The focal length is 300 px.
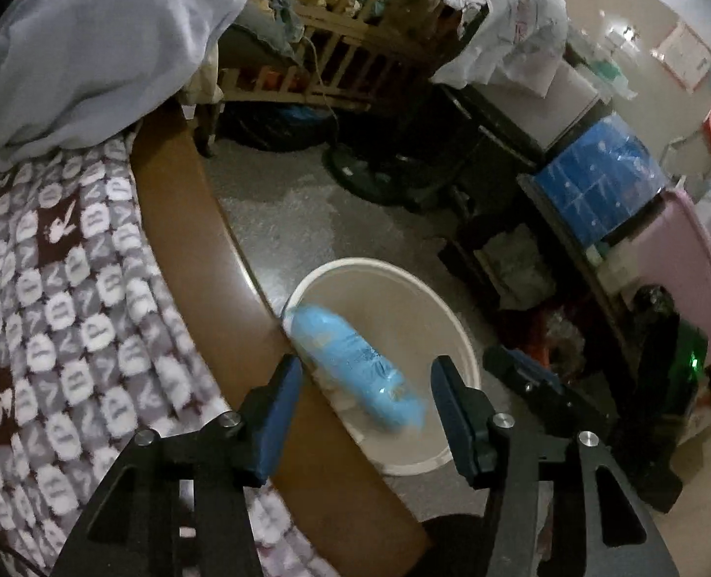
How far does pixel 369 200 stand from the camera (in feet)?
3.519

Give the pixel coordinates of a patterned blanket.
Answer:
[49, 289]

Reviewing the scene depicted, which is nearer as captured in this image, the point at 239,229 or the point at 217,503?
the point at 217,503

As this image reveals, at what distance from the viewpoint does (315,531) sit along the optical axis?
0.456 ft

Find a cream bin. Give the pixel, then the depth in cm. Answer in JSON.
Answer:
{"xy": [460, 343], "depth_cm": 40.0}

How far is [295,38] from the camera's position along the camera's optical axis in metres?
0.600

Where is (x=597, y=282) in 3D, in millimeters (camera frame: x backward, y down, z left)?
(-658, -17, -687)

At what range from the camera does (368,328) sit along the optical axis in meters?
0.487

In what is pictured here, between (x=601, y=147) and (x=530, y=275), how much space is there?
46.9 cm

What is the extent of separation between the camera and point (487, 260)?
0.951 meters

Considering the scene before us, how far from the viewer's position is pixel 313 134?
3.305 feet

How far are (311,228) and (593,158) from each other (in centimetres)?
87.3

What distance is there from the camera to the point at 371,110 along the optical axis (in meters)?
1.057

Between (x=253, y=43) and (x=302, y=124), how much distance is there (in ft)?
2.344

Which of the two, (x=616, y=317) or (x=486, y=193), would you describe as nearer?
(x=616, y=317)

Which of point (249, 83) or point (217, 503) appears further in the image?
point (249, 83)

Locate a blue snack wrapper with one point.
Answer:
(355,361)

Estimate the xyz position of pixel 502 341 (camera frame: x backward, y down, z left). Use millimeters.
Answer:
(-987, 192, -525)

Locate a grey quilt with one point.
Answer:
(90,53)

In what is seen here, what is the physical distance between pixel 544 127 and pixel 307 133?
0.853 metres

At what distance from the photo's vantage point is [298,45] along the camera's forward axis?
650 mm
